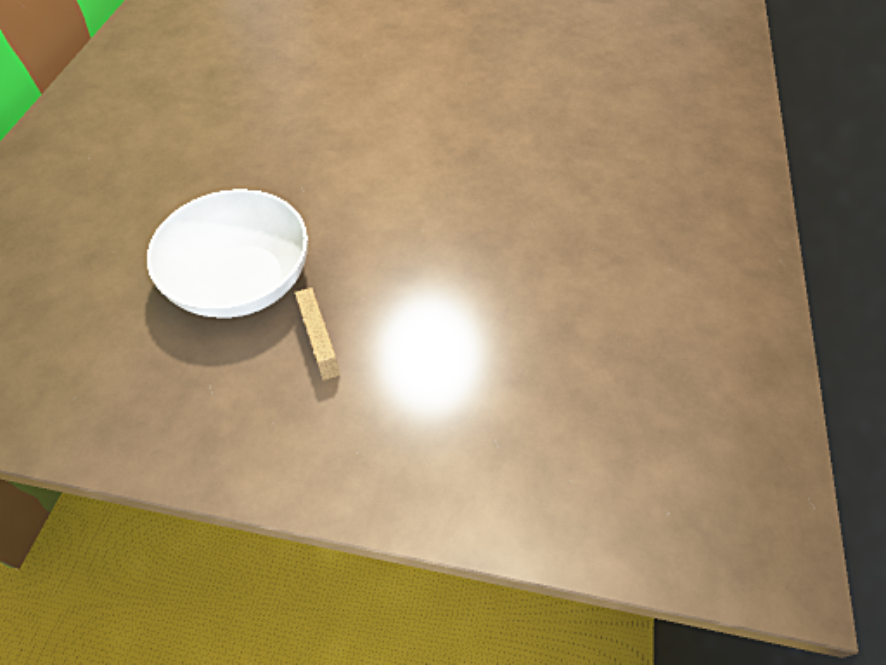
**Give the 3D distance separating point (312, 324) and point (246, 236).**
197mm

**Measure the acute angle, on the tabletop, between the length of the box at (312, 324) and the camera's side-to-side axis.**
69 degrees

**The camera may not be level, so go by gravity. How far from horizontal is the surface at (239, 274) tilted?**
0 degrees

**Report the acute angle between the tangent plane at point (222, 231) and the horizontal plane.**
44 degrees

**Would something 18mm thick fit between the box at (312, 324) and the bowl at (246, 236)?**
Nope

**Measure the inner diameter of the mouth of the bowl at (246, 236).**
179mm

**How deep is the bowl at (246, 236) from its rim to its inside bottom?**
59mm

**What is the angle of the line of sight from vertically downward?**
34 degrees

